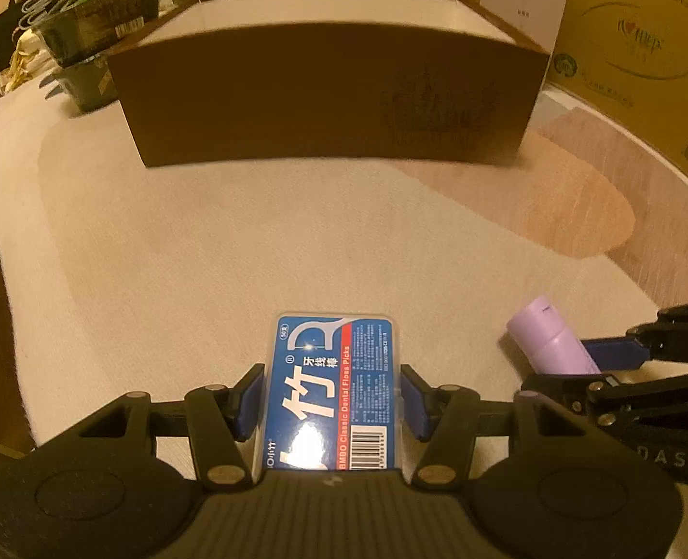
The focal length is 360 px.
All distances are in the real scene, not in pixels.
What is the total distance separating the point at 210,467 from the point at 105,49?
20.92 inches

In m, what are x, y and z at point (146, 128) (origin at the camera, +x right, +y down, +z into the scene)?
(-0.161, -0.126, 0.246)

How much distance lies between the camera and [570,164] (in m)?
0.306

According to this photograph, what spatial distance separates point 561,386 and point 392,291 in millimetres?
111

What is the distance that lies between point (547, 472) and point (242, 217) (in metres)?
0.235

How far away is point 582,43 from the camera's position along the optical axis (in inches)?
14.06

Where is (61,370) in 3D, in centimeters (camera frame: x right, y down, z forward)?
(-17.9, 5.8, 17.2)

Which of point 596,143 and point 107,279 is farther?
point 596,143

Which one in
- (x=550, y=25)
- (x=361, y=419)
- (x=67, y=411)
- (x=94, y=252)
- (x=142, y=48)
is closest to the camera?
(x=361, y=419)

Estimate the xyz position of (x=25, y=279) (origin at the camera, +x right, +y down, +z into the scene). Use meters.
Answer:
(-0.264, -0.001, 0.211)

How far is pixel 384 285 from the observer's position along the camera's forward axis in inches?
8.43

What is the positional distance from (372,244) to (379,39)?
14.1 centimetres

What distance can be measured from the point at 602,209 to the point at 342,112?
9.91 inches

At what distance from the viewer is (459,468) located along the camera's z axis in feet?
0.204

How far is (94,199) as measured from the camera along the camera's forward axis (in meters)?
0.259

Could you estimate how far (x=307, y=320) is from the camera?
14.6 centimetres

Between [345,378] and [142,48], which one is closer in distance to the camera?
[345,378]

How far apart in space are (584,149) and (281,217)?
351 millimetres

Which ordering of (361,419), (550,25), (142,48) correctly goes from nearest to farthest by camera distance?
1. (361,419)
2. (142,48)
3. (550,25)

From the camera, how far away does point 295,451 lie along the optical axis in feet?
0.376

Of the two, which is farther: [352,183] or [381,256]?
[352,183]

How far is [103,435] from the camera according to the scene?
0.228 ft

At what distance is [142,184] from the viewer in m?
0.268
